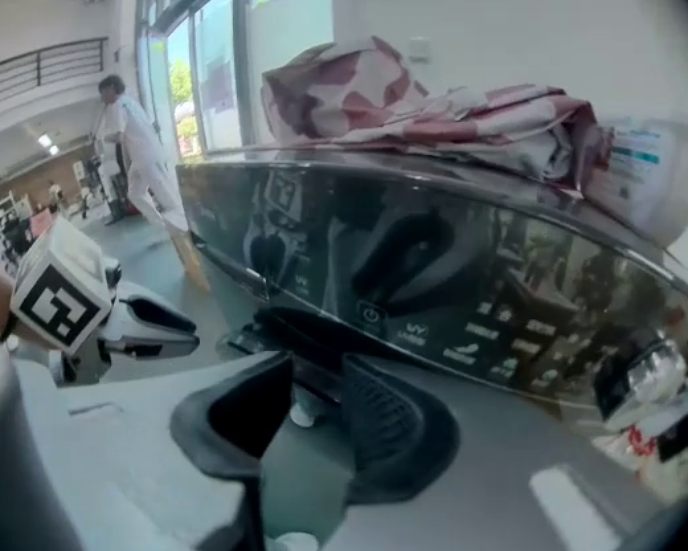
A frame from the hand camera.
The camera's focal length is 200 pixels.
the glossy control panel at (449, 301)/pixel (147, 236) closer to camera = The glossy control panel at (449, 301)
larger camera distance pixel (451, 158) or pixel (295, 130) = Pixel (295, 130)
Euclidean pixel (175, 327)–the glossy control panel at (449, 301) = 0.289 m
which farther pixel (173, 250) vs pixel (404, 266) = Pixel (173, 250)
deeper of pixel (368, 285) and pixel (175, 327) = Pixel (175, 327)
